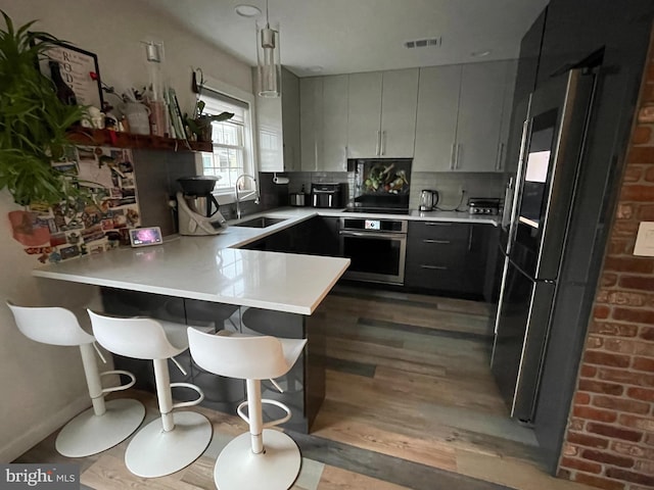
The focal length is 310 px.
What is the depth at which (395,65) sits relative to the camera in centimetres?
316

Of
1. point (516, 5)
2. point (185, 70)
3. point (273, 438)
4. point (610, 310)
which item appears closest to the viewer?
point (610, 310)

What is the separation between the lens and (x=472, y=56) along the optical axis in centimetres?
290

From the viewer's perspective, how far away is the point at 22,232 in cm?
150

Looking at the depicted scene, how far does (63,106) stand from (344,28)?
1.89 metres

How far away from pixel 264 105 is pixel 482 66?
2.20 meters

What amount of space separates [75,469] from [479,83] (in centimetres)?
407

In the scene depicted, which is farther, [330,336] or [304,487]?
[330,336]

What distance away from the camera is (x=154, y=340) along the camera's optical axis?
1.25m

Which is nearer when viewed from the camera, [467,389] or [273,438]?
[273,438]

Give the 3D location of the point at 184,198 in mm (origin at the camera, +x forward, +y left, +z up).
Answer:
(2307, 1049, 342)

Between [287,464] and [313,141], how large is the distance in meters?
3.16

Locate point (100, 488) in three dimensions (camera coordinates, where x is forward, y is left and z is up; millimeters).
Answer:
(1387, 1001, -1078)

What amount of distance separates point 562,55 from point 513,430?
6.38 feet

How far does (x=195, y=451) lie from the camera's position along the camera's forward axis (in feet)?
5.08

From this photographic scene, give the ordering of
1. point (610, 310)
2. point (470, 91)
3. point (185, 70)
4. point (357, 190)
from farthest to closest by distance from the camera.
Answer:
point (357, 190), point (470, 91), point (185, 70), point (610, 310)

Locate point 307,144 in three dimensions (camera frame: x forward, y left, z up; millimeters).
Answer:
(3721, 237, 1195)

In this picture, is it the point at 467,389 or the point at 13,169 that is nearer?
the point at 13,169

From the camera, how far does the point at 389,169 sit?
3.76 m

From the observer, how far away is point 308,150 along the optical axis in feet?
12.3

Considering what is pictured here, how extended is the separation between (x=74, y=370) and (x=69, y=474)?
59cm

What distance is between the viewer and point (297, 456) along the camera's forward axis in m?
1.52

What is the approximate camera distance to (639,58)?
1027mm
